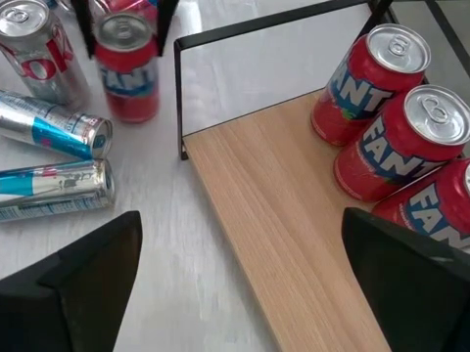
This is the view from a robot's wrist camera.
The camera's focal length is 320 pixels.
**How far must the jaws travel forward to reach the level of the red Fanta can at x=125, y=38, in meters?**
0.229 m

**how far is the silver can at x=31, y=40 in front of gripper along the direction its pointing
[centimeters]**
22.9 cm

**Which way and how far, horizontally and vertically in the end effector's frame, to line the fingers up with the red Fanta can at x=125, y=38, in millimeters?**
Left 89 mm, up 72 mm

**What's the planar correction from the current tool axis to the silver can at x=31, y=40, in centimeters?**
Left 17.9 cm, up 7.1 cm

